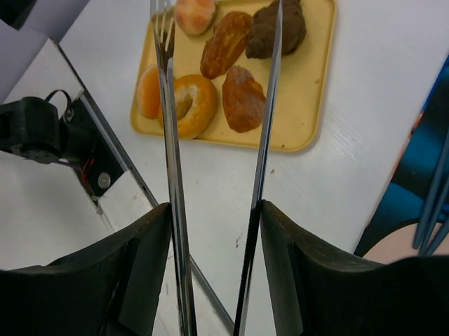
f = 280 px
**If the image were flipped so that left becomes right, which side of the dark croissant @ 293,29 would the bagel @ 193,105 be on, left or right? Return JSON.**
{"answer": "right"}

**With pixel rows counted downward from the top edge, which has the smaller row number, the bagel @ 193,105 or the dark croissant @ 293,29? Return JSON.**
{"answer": "the dark croissant"}

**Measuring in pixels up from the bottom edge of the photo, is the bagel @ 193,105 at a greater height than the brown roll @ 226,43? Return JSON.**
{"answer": "no"}

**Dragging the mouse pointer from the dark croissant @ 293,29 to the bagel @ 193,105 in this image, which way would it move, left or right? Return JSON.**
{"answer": "left"}

